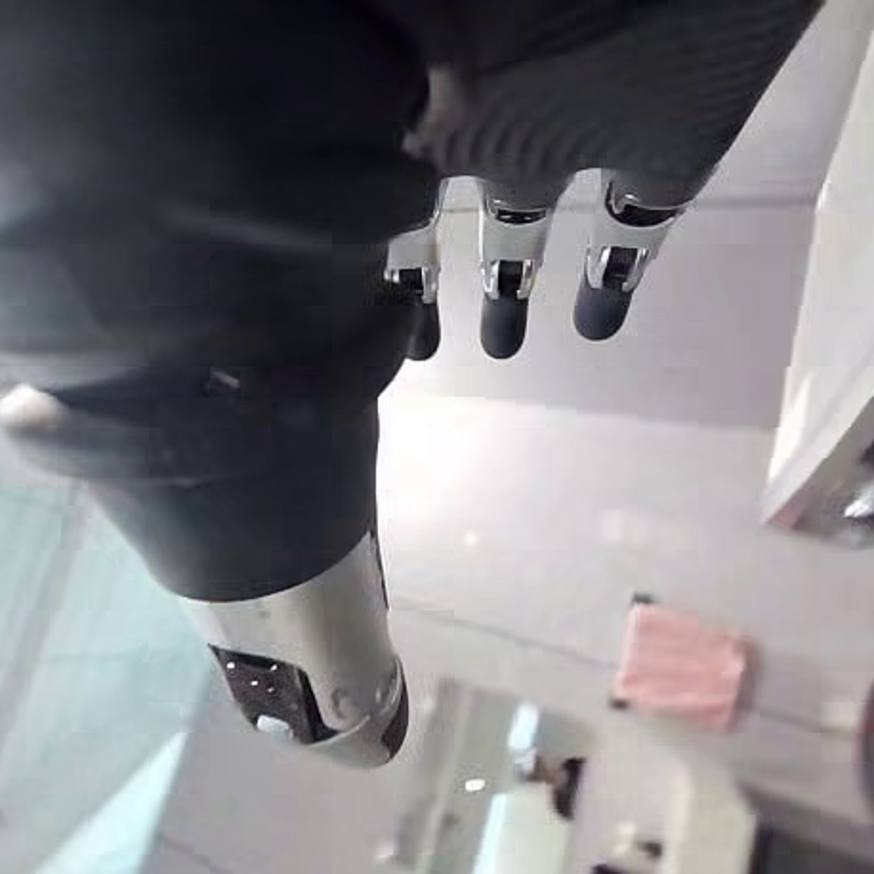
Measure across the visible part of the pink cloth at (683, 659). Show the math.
True size ≈ 23.2 cm
Opposite edges: (668, 711), (695, 618)
Size in pixels = √((695 - 668)² + (711 - 618)²) = 97 px
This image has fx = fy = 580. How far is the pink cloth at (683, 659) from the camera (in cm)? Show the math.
Distance = focal length × true size / size in pixels = 580 × 23.2 / 97 = 138.7 cm
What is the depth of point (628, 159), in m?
0.084
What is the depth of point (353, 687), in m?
0.115
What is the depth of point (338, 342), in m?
0.059
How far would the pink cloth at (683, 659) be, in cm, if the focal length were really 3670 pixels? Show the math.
Distance = focal length × true size / size in pixels = 3670 × 23.2 / 97 = 877.8 cm
